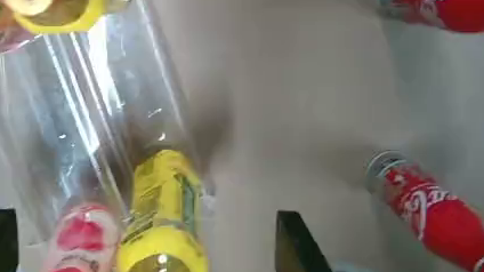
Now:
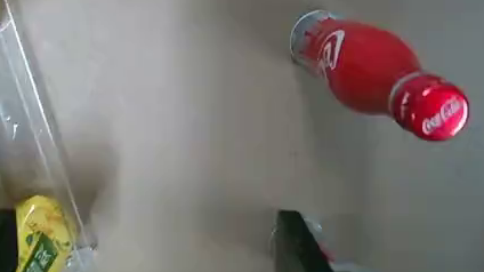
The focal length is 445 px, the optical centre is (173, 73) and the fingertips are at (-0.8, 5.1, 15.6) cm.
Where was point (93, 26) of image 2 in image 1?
out of view
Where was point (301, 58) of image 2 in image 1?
[394, 6]
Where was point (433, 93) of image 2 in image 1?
out of view
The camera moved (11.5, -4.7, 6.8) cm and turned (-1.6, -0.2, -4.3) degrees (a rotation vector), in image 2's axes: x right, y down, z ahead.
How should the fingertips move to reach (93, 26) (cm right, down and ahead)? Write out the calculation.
Same point in image 1: out of view, so can't triangulate
Depth ≈ 37.8 cm
Right of the camera = (x − centre x) × depth ÷ focal length = (93 − 173) × 37.8 ÷ 445 = -6.8 cm
Down from the camera = (y − centre y) × depth ÷ focal length = (26 − 73) × 37.8 ÷ 445 = -4.0 cm
Offset = (right, down, depth) − fingertips = (-6.8, -4.0, 37.8) − (-0.8, 5.1, 15.6) = (-6.0, -9.1, 22.2) cm
Would the fingertips close on that exact spot? no
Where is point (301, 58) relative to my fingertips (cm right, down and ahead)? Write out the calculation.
Same point in image 1: (394, 6)
Lens distortion: small
Without the rotation = (394, 6) rotated by (1.6, 0.2, 4.3) degrees = (402, 10)
Parallax in x = 402 − 301 = 101 px
Pixels from centre = 402 − 173 = 229 px
Depth = (focal length × move right − pixels from centre × move ahead) ÷ parallax = (445 × 11.5 − 229 × 6.8) ÷ 101 = (5117.5 − 1557.2) ÷ 101 = 3560.3 ÷ 101 = 35.3 cm
Right of the camera = (x − centre x) × depth ÷ focal length = (301 − 173) × 35.3 ÷ 445 = 10.2 cm
Down from the camera = (y − centre y) × depth ÷ focal length = (58 − 73) × 35.3 ÷ 445 = -1.2 cm
Offset = (right, down, depth) − fingertips = (10.2, -1.2, 35.3) − (-0.8, 5.1, 15.6) = (11.0, -6.3, 19.7) cm
Would the fingertips close on that exact spot? no
